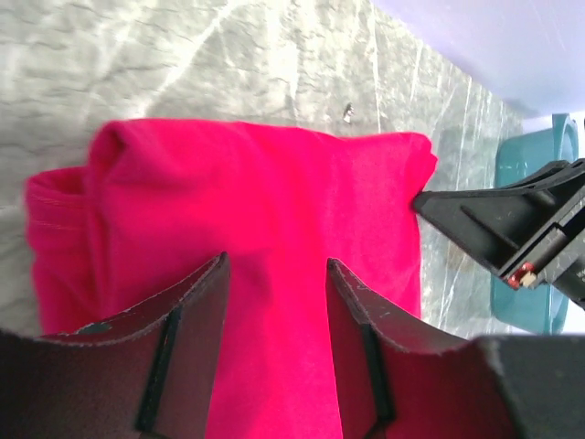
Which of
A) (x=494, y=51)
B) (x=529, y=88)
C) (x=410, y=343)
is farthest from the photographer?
(x=529, y=88)

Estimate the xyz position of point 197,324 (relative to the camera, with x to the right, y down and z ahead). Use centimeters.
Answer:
(-2.6, 2.9, 10.0)

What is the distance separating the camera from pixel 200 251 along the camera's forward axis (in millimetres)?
152

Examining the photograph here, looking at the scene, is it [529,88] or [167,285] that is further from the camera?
[529,88]

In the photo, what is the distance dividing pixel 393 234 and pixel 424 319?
169mm

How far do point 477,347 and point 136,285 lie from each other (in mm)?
124

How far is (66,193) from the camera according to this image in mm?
123

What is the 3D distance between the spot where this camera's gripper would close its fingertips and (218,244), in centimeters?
2.9

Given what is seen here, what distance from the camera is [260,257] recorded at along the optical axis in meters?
0.178

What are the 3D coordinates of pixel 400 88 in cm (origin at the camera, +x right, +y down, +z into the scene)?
(9.8, -11.9, 31.7)

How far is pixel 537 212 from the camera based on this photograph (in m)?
0.252

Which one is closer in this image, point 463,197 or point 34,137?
point 34,137

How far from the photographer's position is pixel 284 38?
0.688 feet

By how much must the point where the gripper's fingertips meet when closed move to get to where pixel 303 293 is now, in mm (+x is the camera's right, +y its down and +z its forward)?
(13, 22, 51)

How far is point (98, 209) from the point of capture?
4.88 inches

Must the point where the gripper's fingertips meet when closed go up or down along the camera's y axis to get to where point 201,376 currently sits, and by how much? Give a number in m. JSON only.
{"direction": "down", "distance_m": 0.028}

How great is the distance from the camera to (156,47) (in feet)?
0.507

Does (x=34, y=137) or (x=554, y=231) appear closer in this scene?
(x=34, y=137)

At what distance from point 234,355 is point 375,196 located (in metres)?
0.138

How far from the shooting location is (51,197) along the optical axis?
119 mm

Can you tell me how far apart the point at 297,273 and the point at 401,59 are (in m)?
0.229

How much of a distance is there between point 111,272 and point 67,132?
55 millimetres

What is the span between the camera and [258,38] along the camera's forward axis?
0.640ft

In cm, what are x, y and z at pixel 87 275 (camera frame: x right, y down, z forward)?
(-7.3, 1.9, 12.7)

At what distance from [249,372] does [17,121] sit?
0.462 feet

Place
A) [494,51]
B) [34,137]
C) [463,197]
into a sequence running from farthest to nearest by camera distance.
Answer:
1. [494,51]
2. [463,197]
3. [34,137]

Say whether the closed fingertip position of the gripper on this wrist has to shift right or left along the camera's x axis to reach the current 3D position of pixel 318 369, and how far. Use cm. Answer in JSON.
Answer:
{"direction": "right", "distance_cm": 2.2}
